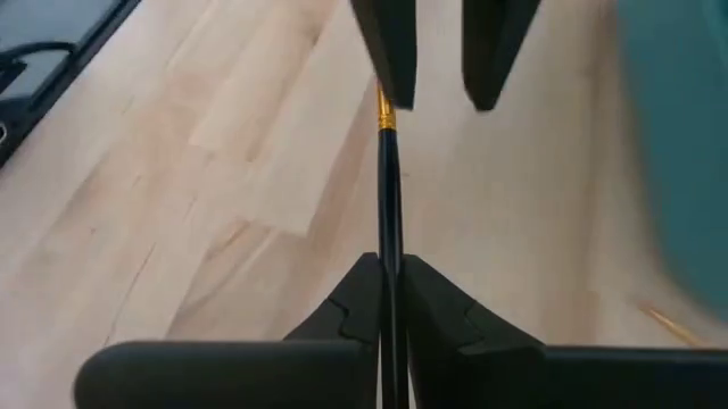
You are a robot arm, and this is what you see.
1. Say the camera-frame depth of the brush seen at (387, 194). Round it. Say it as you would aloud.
eleven centimetres
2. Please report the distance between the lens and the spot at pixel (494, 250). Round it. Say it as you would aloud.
eighteen centimetres
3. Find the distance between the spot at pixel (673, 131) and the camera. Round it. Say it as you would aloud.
sixteen centimetres
